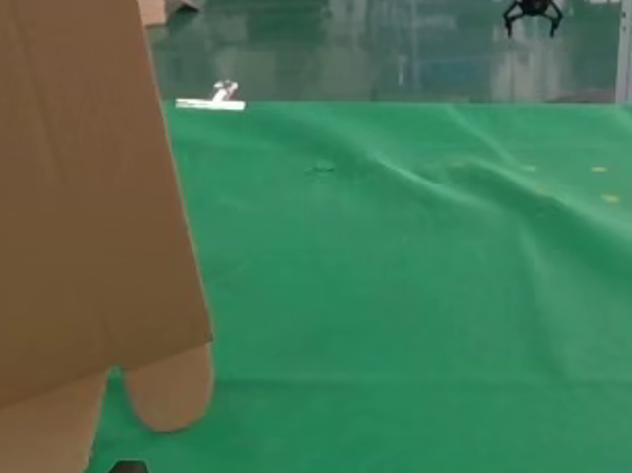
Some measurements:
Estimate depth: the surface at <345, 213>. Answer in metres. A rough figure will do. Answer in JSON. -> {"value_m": 0.65}
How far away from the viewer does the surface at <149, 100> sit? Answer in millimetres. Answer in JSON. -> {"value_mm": 335}
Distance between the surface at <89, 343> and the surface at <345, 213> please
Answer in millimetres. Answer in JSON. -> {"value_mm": 317}
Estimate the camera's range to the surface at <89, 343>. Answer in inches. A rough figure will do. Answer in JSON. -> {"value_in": 14}
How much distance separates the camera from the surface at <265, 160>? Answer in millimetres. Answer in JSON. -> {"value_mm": 772}
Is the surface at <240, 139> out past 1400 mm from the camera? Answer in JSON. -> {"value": false}
